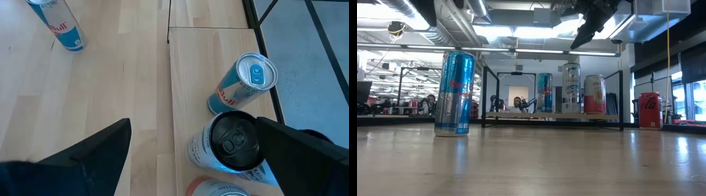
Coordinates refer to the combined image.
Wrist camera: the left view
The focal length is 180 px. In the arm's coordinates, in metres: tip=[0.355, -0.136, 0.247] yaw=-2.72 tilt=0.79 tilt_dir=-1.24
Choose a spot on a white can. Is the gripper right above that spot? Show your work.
White can: at (232, 143)
Going straight down, the gripper lands at: (167, 162)
Offset right in the image: about 0.046 m
Offset up in the image: about 0.001 m
Image right, in the arm's axes = (cos(yaw), sin(yaw)) = (cos(-2.72), sin(-2.72)) = (-0.912, -0.409)
Image up, in the arm's axes = (-sin(yaw), cos(yaw)) = (0.409, -0.912)
Move = offset right * image right + offset up * image up = 0.046 * (-0.912, -0.409) + 0.001 * (0.409, -0.912) = (-0.042, -0.020) m
Target = tip + move = (0.355, -0.136) + (-0.042, -0.020) = (0.313, -0.156) m
Length of the move = sqrt((-0.042)^2 + (-0.020)^2) = 0.047 m
Lined up (within 0.02 m)? 0.047 >= 0.02, so no
